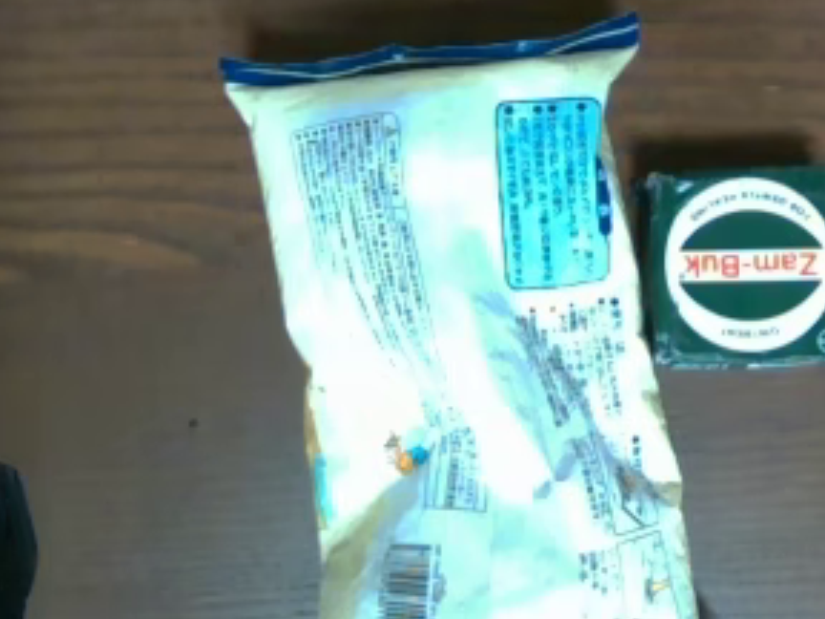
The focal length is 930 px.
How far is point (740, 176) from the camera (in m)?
0.301
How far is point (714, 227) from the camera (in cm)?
29.9
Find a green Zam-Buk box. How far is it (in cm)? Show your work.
Pixel: (746, 256)
Endpoints: (740, 173), (752, 365)
Apparent span = sqrt((752 - 740)**2 + (365 - 173)**2) = 192 px
Physical span ~ 6.1 cm
Depth = focal length * physical span / apparent span = 930 * 6.1 / 192 = 29.5 cm
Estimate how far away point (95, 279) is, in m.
0.322
